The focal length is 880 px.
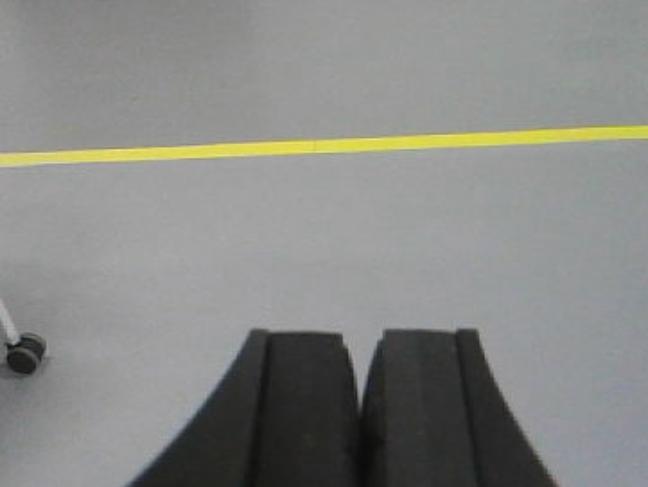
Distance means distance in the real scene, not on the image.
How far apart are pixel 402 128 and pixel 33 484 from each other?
1.07 m

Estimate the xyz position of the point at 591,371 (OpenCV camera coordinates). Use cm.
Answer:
(40.1, 19.1, 133.5)

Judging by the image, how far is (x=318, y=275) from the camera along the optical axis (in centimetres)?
157.4

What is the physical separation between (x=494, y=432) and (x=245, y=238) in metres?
1.58

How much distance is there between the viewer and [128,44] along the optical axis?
2.46 meters

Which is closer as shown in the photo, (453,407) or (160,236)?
(453,407)

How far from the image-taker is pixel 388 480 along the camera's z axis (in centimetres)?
10.0

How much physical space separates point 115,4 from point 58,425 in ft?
5.52

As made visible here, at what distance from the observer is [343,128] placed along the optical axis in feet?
6.53

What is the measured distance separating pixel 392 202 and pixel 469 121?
359mm

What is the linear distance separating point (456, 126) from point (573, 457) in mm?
916

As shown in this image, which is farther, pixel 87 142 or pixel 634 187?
pixel 87 142

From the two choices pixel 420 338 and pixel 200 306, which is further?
pixel 200 306

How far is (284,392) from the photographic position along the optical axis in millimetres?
117

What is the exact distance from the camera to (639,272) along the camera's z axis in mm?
1499

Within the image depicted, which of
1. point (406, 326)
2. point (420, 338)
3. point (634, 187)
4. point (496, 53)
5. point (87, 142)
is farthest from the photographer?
point (496, 53)

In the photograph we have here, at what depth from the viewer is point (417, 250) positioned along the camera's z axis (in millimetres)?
1605

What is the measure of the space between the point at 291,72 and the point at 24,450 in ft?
3.97

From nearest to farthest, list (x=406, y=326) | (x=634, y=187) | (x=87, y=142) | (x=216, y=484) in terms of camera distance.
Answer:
(x=216, y=484), (x=406, y=326), (x=634, y=187), (x=87, y=142)

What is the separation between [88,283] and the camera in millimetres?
1621

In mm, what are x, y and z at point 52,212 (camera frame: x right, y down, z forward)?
(-544, -63, 1816)

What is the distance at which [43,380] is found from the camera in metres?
1.44

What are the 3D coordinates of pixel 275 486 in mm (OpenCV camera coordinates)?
(-5, 27, 102)
